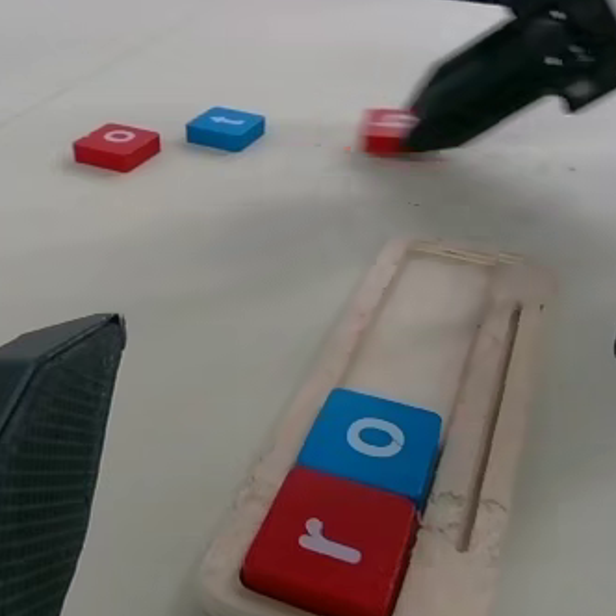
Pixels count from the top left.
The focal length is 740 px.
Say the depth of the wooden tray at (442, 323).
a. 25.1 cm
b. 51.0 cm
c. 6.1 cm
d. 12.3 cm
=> a
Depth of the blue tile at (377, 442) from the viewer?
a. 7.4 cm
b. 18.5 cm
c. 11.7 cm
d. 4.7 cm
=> b
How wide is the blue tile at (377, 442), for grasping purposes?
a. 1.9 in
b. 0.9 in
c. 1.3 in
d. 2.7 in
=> c
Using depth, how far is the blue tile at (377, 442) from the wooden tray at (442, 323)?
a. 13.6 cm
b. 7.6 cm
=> b
